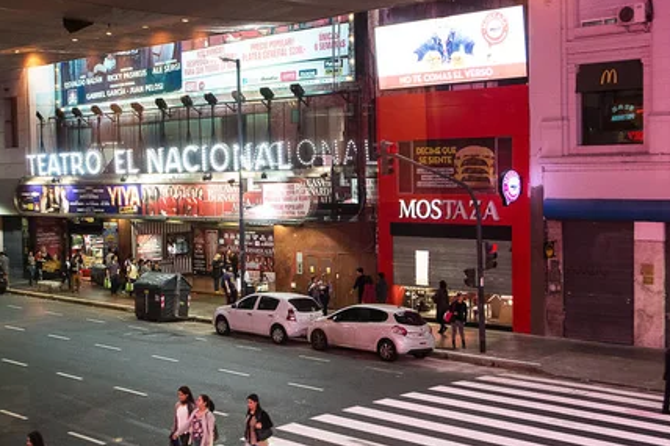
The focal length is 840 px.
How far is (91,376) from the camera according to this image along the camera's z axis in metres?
21.6

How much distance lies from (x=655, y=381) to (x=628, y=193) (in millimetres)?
6787

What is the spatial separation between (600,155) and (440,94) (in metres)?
6.18

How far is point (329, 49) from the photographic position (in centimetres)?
3369

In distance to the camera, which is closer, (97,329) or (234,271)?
(97,329)

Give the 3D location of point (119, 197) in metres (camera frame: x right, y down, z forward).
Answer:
(-10.58, -1.23, 40.82)

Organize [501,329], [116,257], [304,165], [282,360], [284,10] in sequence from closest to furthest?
[284,10] < [282,360] < [501,329] < [304,165] < [116,257]

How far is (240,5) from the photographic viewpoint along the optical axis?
14.5 meters

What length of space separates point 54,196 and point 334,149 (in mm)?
19202

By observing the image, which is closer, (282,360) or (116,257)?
(282,360)

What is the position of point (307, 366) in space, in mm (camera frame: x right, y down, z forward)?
(-752, 3942, 22923)

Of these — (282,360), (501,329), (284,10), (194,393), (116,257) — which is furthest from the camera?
(116,257)

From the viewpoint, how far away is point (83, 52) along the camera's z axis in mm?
19906

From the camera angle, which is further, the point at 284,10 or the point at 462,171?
the point at 462,171

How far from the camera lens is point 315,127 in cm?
3434

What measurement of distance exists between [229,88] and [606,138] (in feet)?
57.1

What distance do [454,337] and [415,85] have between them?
9.97 m

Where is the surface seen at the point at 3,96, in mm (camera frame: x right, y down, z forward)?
(-19503, -7478, 48687)

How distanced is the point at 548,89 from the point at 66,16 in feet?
56.4

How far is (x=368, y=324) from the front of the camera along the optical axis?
24.3 meters

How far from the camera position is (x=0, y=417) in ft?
58.4

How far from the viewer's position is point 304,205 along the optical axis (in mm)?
32963

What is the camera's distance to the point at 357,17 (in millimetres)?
32511
